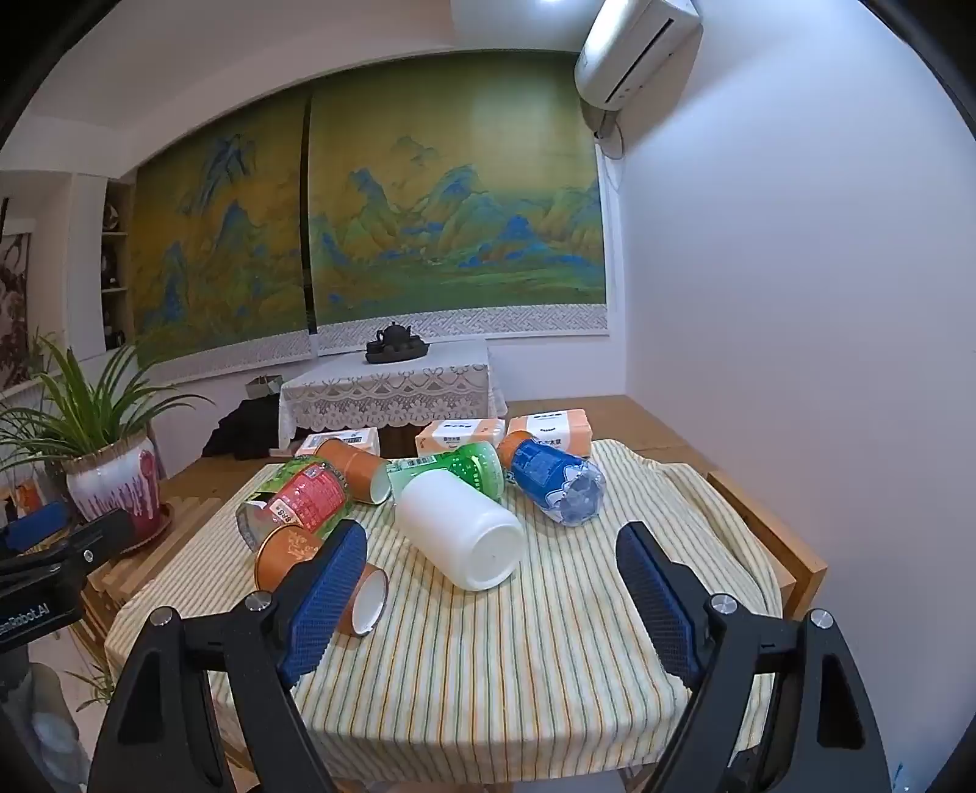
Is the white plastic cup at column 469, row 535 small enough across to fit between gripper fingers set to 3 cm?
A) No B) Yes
A
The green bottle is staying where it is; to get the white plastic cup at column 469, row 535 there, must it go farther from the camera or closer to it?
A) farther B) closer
A
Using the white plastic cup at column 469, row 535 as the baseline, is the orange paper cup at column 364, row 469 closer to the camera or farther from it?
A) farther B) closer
A
